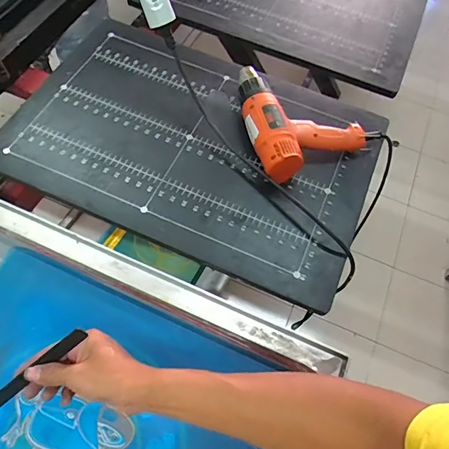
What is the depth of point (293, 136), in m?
0.641
